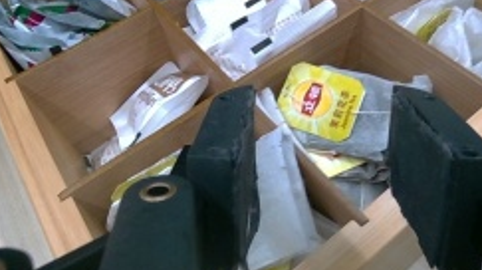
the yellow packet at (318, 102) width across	3.2 cm
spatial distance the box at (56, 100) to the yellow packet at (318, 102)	12.2 cm
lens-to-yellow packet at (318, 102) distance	17.5 cm
